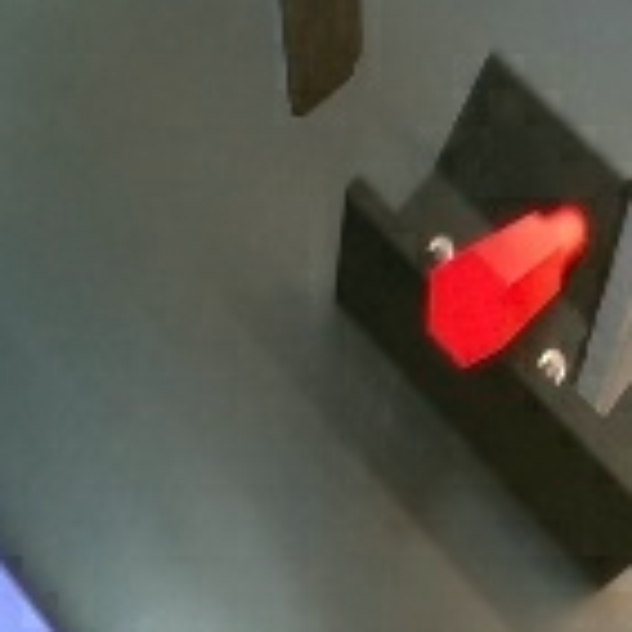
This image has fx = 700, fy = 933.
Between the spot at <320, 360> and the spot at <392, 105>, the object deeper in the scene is the spot at <392, 105>.
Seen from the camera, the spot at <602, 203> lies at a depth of 24 centimeters.
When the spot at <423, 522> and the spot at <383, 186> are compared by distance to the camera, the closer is the spot at <423, 522>.
